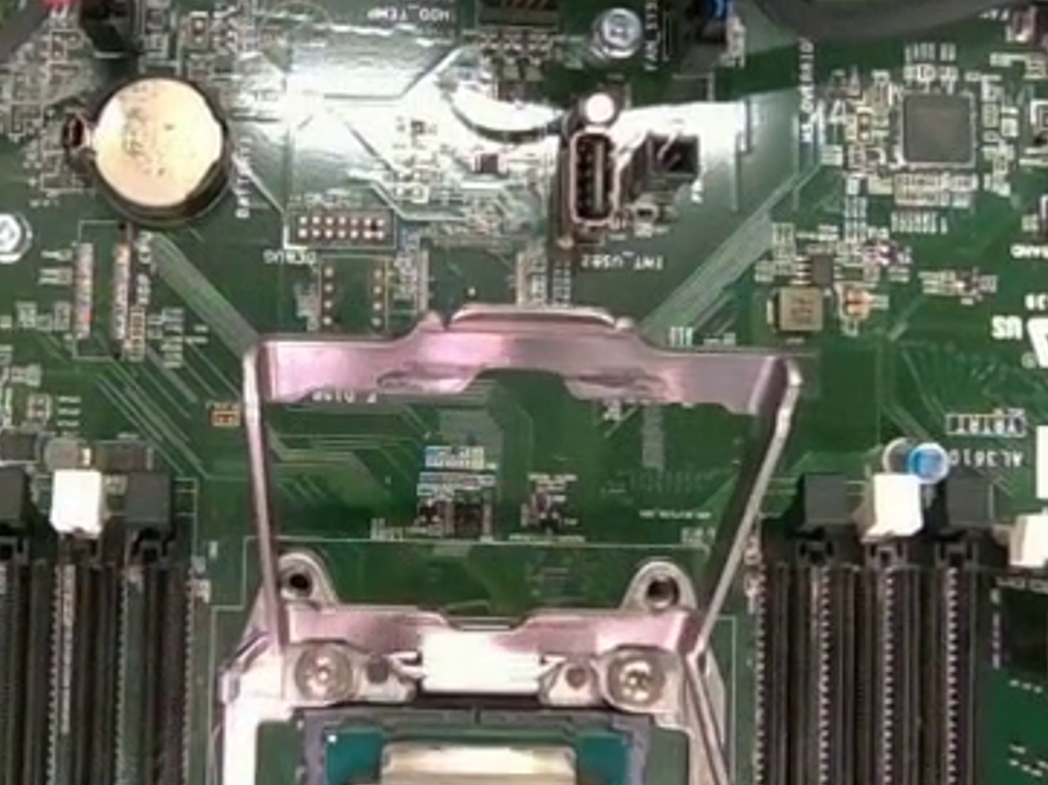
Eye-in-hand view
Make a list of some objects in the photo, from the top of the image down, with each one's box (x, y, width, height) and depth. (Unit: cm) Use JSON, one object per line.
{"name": "silver screw", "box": [591, 9, 55, 52], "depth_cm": 18.1}
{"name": "silver screw", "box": [292, 646, 61, 58], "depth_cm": 16.9}
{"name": "silver screw", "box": [605, 655, 61, 55], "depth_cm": 17.1}

